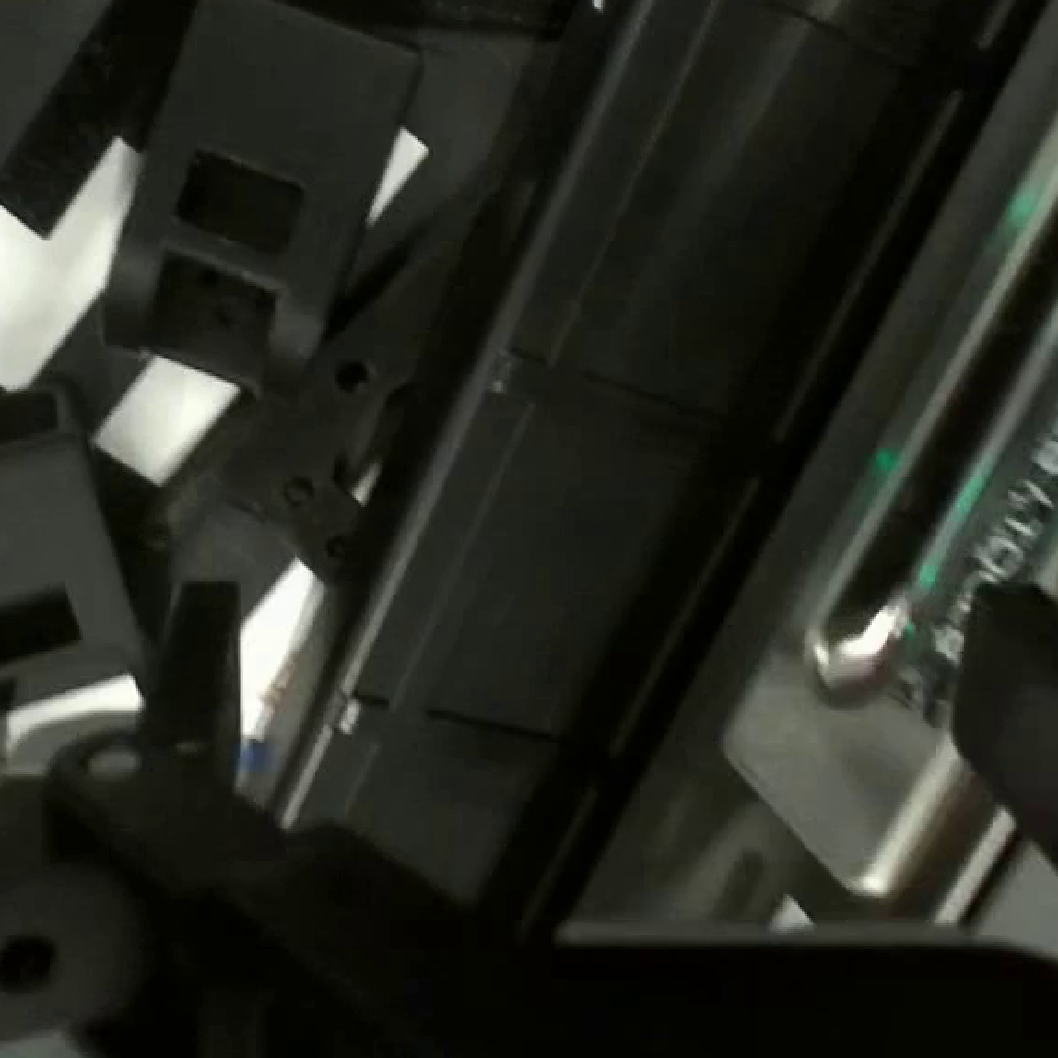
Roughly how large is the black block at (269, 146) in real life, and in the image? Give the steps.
Actual size ≈ 7.5 cm
Endpoints: (194, 365), (315, 17)
Size in pixels = √((315 − 194)² + (365 − 17)²) = 368 px
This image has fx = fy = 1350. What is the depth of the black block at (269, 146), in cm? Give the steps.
Depth = focal length × actual size ÷ size in pixels = 1350 × 7.5 ÷ 368 = 27.5 cm
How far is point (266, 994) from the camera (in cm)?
9.0
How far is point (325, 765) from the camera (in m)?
0.33
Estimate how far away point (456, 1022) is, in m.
0.08
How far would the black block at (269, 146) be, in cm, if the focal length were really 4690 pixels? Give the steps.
Depth = focal length × actual size ÷ size in pixels = 4690 × 7.5 ÷ 368 = 95.6 cm
